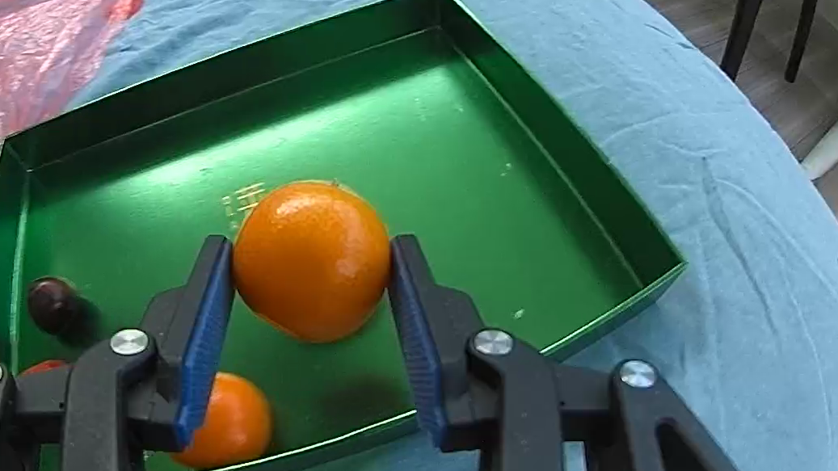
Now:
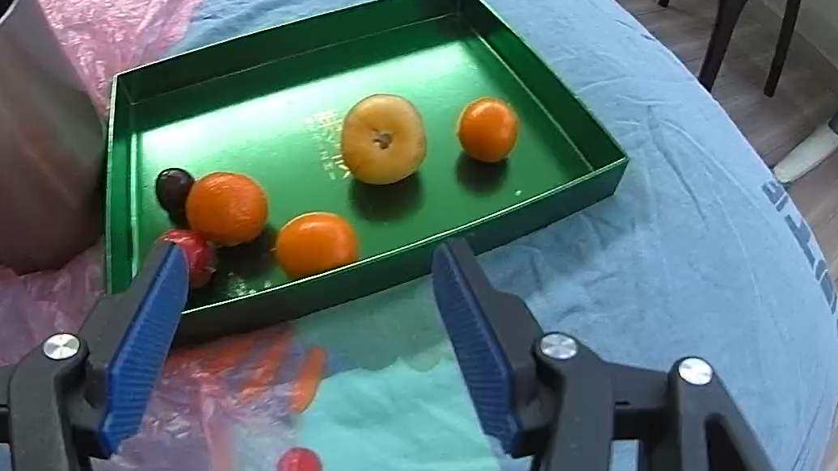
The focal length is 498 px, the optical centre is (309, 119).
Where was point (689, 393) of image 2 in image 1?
on the gripper
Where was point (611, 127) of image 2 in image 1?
[655, 200]
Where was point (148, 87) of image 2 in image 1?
[43, 150]
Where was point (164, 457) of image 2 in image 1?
out of view
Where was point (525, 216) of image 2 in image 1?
hidden
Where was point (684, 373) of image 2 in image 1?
on the gripper
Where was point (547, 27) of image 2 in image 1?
[560, 42]
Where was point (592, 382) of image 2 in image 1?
on the gripper
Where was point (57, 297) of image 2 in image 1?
out of view
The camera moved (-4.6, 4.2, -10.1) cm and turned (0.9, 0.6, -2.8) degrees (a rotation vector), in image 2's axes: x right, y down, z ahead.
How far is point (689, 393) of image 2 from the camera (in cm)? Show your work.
Same point in image 1: it moves with the camera, so can't triangulate
Estimated depth ~ 5.4 cm
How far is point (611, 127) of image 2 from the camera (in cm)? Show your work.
Same point in image 1: (655, 200)
Lens distortion: too large to triangulate
Estimated depth ~ 29.4 cm
